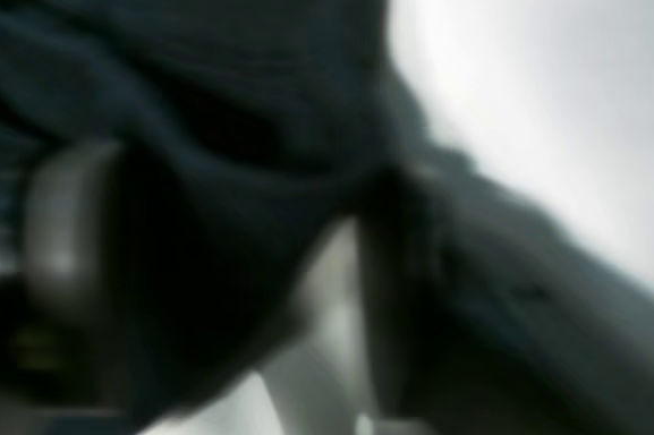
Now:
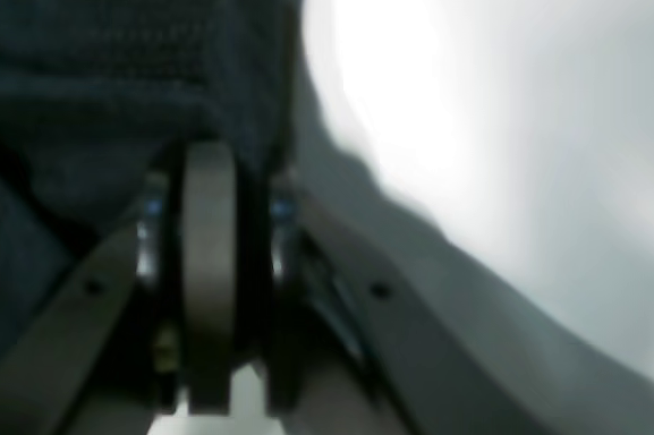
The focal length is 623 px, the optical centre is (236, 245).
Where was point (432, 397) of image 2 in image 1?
on the gripper
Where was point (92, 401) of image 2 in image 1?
on the gripper
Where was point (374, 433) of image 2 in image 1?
on the gripper
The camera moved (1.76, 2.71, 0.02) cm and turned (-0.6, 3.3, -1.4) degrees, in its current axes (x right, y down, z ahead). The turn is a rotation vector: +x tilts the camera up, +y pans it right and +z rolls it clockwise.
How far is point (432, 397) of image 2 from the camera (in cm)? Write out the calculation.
Same point in image 1: it moves with the camera, so can't triangulate
Depth ≈ 6.5 cm
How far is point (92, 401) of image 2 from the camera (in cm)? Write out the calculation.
Same point in image 1: it moves with the camera, so can't triangulate
Depth ≈ 6.9 cm
